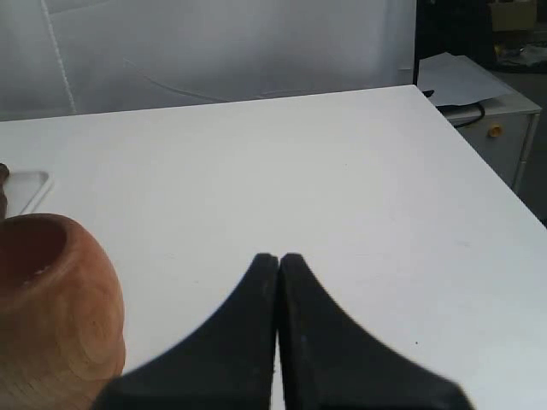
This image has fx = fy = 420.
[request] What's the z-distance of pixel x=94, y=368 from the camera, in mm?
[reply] 252
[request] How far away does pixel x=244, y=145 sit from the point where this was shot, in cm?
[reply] 56
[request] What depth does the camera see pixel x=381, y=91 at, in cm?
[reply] 68
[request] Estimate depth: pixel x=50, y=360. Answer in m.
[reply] 0.23
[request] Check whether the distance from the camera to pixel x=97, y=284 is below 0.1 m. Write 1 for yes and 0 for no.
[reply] 0
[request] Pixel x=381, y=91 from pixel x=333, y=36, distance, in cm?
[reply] 14
